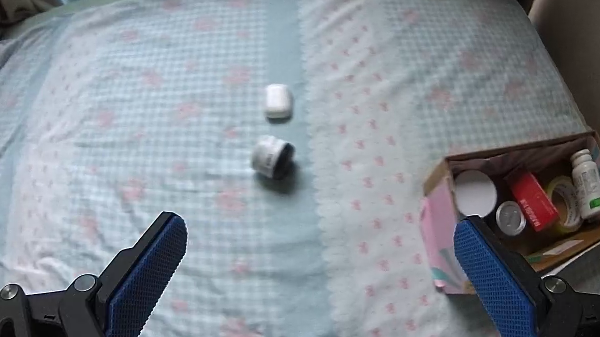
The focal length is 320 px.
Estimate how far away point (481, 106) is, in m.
0.523
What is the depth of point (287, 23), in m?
0.603
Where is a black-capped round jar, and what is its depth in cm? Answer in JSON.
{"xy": [272, 157], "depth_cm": 42.1}
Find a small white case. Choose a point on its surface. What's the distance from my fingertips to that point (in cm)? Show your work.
Where the fingertips would meet: at (321, 210), depth: about 13.1 cm
Small white case: at (277, 101), depth: about 49.7 cm
Forward = object depth - fingertip depth = 49.7 - 13.1 = 36.6 cm
Right of the fingertips: about -6.9 cm
Down from the fingertips: about -7.4 cm
Total distance = sqrt(forward^2 + right^2 + down^2) = sqrt(36.6^2 + (-6.9)^2 + (-7.4)^2) = 38.0 cm
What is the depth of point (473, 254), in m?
0.094
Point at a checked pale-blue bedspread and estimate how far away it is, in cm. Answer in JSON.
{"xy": [165, 119], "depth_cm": 49.1}
